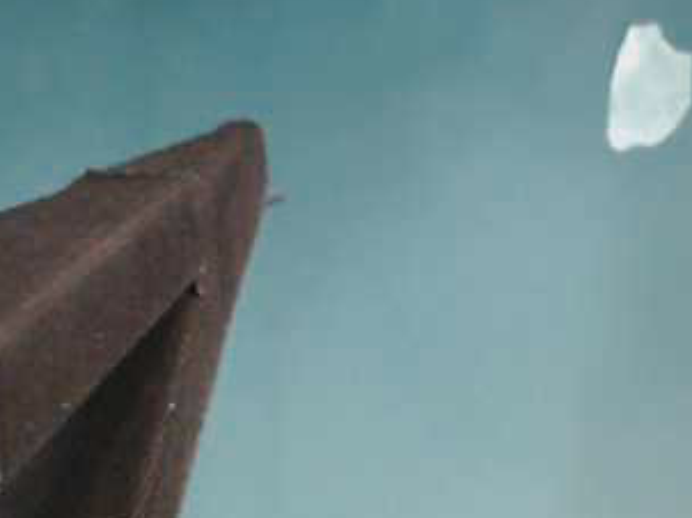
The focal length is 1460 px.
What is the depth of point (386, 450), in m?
0.209
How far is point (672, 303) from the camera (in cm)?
21.0
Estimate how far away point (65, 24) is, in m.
0.212
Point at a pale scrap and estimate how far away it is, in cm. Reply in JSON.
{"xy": [651, 90], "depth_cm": 21.2}
